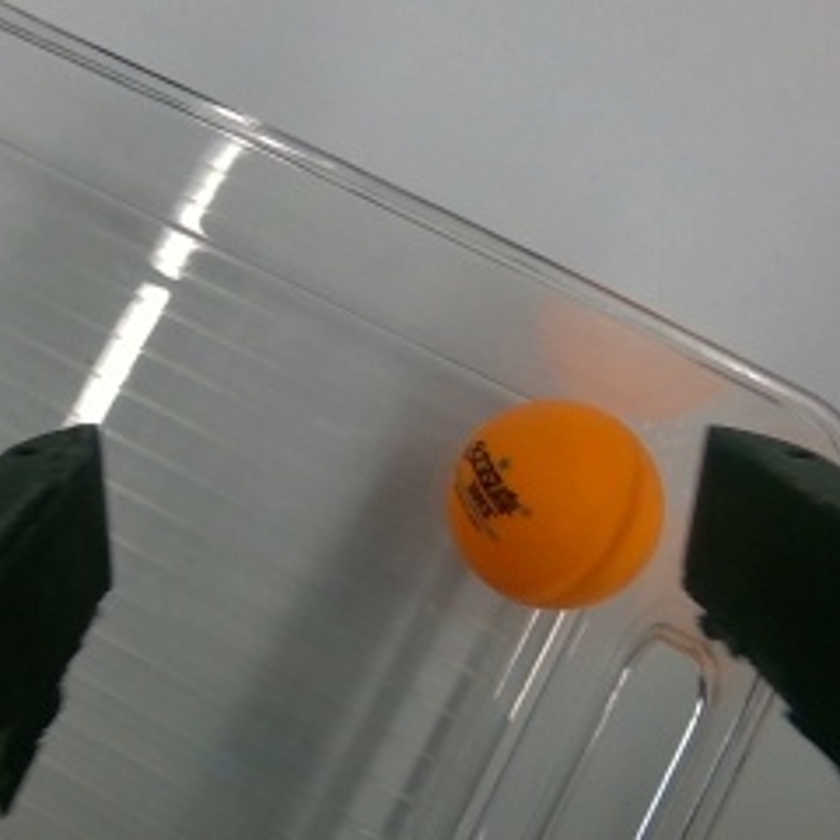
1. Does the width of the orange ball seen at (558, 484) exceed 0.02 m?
Yes
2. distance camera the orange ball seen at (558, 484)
0.134 m
